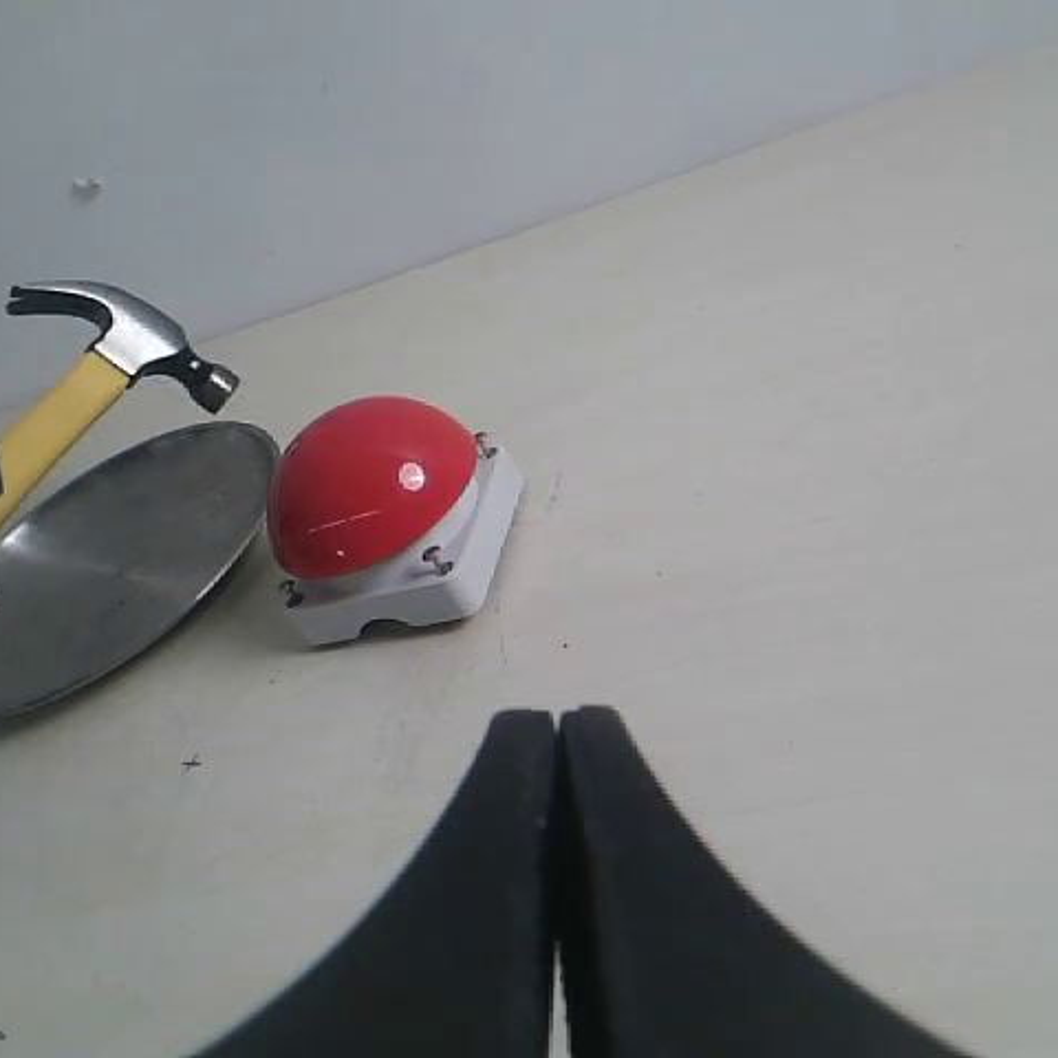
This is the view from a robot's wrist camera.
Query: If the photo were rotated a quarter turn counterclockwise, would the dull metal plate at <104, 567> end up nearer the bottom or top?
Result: Bottom
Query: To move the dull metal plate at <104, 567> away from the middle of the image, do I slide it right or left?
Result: Left
